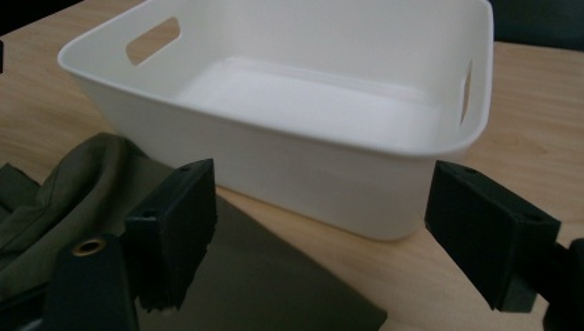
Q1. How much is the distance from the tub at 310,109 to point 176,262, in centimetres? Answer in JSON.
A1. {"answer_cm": 24.5}

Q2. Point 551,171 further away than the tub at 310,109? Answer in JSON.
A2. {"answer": false}

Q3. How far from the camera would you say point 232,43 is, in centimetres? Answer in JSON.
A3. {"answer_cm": 35.3}

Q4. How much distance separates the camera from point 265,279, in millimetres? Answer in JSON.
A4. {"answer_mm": 177}

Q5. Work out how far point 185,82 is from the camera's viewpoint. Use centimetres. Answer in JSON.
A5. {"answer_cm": 32.7}

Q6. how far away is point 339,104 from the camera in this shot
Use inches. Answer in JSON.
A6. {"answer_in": 11.9}

